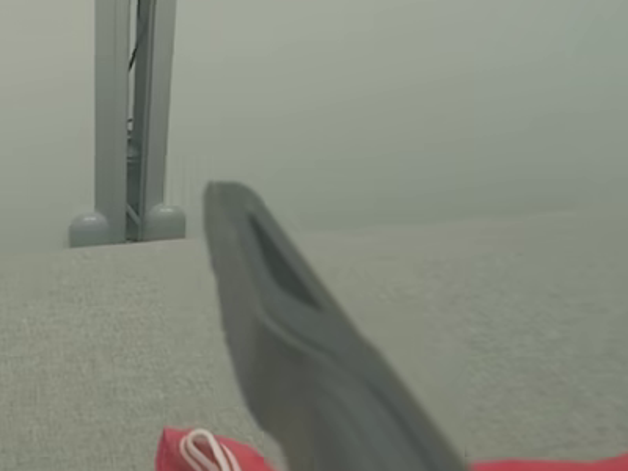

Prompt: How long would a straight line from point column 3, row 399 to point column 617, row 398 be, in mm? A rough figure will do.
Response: 250 mm

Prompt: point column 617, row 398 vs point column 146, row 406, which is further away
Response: point column 617, row 398

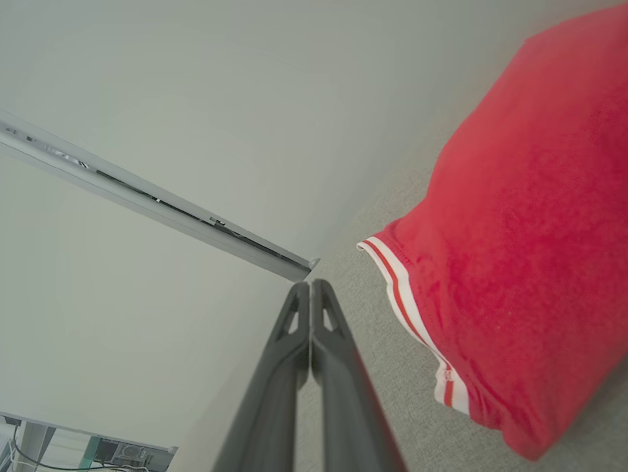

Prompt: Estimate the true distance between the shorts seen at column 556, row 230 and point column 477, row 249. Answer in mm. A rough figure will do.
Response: 32 mm

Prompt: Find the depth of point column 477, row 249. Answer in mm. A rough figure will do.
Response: 155 mm

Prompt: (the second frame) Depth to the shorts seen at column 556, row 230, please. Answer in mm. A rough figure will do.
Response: 134 mm

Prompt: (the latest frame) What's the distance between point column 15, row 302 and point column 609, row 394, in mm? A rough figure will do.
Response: 936 mm

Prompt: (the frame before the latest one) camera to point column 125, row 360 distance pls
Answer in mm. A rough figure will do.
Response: 349 mm

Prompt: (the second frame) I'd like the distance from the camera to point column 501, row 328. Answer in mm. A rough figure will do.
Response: 138 mm

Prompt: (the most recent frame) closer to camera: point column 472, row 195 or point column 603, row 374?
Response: point column 603, row 374

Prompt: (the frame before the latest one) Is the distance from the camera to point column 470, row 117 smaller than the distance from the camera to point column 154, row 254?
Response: no

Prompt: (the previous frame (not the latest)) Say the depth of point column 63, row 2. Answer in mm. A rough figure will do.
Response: 604 mm

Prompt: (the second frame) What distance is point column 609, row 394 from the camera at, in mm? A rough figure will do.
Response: 132 mm

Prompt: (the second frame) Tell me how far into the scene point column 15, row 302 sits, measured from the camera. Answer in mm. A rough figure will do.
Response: 663 mm

